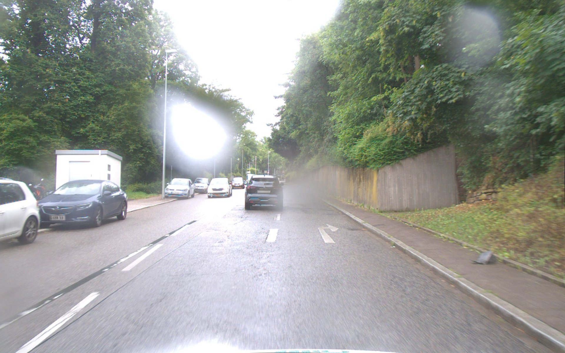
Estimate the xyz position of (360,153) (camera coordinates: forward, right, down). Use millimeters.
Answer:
(21422, 3295, -873)

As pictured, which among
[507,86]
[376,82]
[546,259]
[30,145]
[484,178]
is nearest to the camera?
[546,259]

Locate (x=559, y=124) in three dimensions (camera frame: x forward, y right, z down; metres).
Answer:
(10.39, 5.95, -1.02)

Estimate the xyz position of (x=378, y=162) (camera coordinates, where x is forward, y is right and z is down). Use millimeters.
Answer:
(19996, 3830, -439)

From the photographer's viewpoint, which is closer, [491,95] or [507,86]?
[507,86]

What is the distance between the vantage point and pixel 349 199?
28441 mm

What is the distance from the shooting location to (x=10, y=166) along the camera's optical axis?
32028 mm

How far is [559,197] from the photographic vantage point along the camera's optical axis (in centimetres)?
905

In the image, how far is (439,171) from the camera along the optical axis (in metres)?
19.6

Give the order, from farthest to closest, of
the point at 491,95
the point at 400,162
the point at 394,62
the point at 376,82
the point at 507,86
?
the point at 376,82 → the point at 400,162 → the point at 394,62 → the point at 491,95 → the point at 507,86

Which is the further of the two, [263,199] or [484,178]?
[263,199]

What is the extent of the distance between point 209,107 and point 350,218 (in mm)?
58126

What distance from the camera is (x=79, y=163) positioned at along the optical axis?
2924 cm

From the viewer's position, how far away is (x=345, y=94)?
30381mm

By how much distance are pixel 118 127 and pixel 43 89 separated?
5.53 metres

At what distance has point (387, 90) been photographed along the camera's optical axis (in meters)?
21.4

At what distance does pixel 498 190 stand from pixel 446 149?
17.7ft

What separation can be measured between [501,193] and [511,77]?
300 centimetres

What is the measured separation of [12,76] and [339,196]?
921 inches

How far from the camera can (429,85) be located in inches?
598

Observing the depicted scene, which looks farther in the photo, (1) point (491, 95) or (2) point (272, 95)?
(2) point (272, 95)

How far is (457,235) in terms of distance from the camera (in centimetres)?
1059

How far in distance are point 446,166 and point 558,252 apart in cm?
1248
